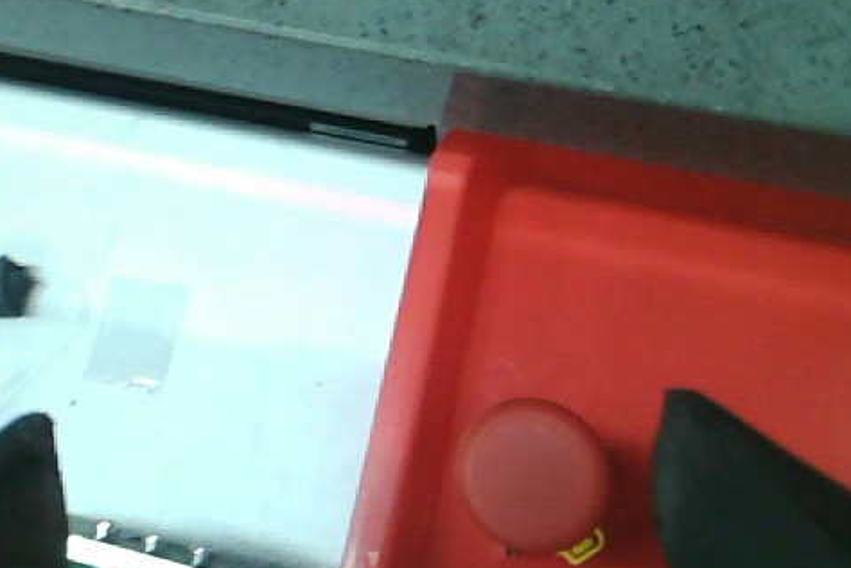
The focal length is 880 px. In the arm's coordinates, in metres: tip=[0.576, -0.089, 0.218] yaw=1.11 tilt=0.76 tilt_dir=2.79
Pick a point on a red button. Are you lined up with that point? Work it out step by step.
Red button: at (532, 464)
Where the gripper would land if it went straight down: (430, 546)
Gap right in the image ≈ 0.029 m
Gap up in the image ≈ 0.014 m
Image right, in the arm's axes = (cos(yaw), sin(yaw)) = (cos(1.11), sin(1.11)) = (0.445, 0.896)
Image up, in the arm's axes = (-sin(yaw), cos(yaw)) = (-0.896, 0.445)
Move = gap right * image right + gap up * image up = 0.029 * (0.445, 0.896) + 0.014 * (-0.896, 0.445) = (0.000, 0.032) m
New position = tip + move = (0.576, -0.089) + (0.000, 0.032) = (0.576, -0.057) m
Distance to move = sqrt(0.000^2 + 0.032^2) = 0.032 m
Lined up (within 0.02 m)? 0.032 >= 0.02, so no
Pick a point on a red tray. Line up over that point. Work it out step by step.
Red tray: at (593, 284)
Where the gripper would land if it went straight down: (430, 546)
Gap right in the image ≈ 0.060 m
Gap up in the image ≈ 0.084 m
Image right, in the arm's axes = (cos(yaw), sin(yaw)) = (cos(1.11), sin(1.11)) = (0.445, 0.896)
Image up, in the arm's axes = (-sin(yaw), cos(yaw)) = (-0.896, 0.445)
Move = gap right * image right + gap up * image up = 0.060 * (0.445, 0.896) + 0.084 * (-0.896, 0.445) = (-0.049, 0.091) m
New position = tip + move = (0.576, -0.089) + (-0.049, 0.091) = (0.527, 0.002) m
Distance to move = sqrt((-0.049)^2 + 0.091^2) = 0.103 m
Lined up before moving (within 0.02 m)? 0.103 >= 0.02, so no
